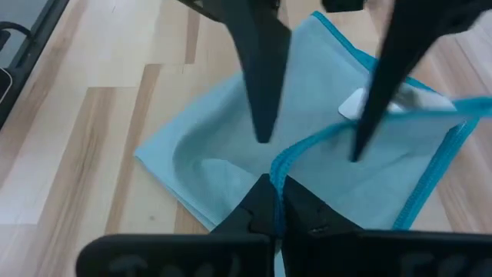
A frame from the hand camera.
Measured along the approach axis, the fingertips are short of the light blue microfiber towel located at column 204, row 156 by 7 centimetres.
